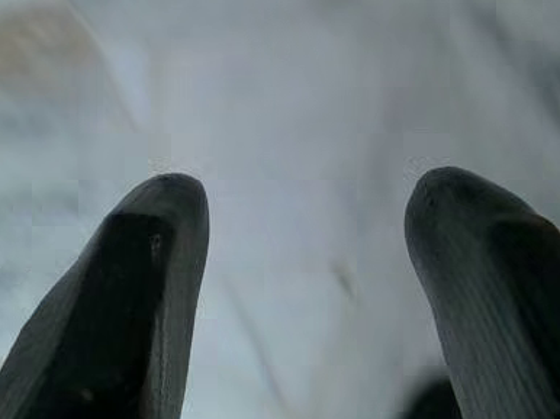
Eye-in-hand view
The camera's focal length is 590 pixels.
Question: Find the depth of the surface at column 554, row 39. (Unit: cm) Leave out the unit.
Answer: 82.6

Question: How far are the surface at column 305, row 161 and the surface at column 372, row 138 from each other in cm? Leave out the unit.
Answer: 9.6

Question: Determine whether the surface at column 305, row 161 is positioned at a distance of less than 110 centimeters from the camera. Write 1 for yes and 0 for no.
Answer: 1

